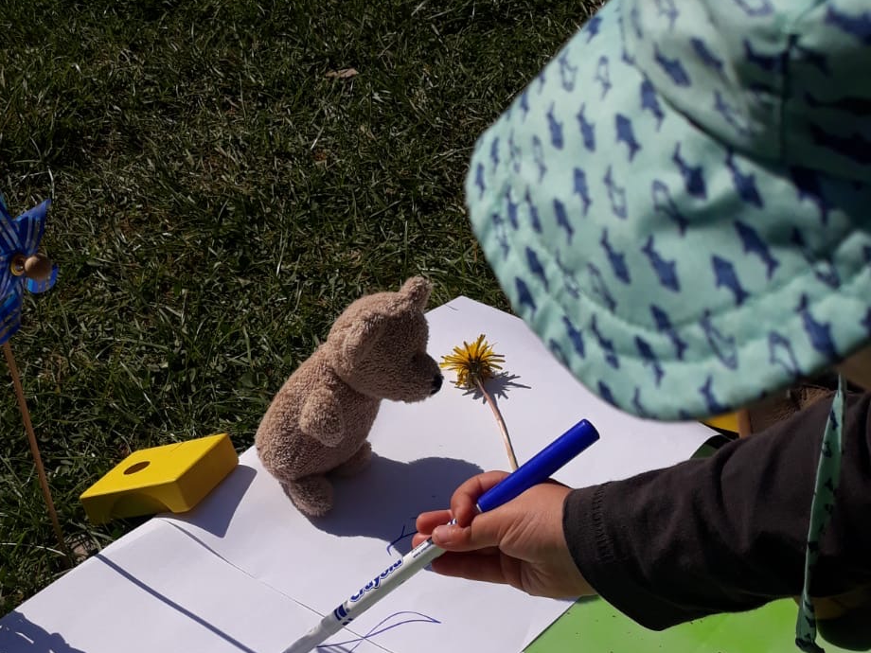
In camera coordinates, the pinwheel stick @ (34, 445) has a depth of 100 centimeters.
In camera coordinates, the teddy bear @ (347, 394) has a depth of 102 centimeters.
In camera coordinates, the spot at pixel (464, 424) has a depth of 111 centimeters.
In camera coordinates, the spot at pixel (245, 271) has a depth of 131 centimeters.
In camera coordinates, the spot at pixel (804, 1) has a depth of 59 centimeters.
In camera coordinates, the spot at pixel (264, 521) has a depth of 106 centimeters.
